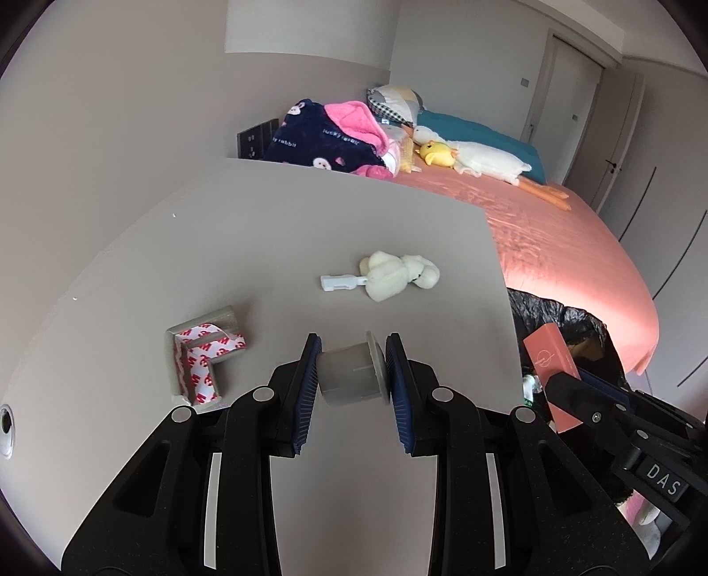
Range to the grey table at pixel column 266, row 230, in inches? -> Roughly 11.7 inches from the viewpoint.
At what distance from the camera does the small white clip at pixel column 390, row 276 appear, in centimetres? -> Close to 23.4 centimetres.
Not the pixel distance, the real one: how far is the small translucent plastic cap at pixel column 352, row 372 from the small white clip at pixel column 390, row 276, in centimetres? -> Best guess: 14.7 centimetres.
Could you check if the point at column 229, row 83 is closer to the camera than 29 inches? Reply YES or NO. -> YES
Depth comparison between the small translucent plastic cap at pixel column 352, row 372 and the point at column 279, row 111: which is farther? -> It's the point at column 279, row 111.
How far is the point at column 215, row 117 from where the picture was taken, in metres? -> Depth: 0.377 metres.
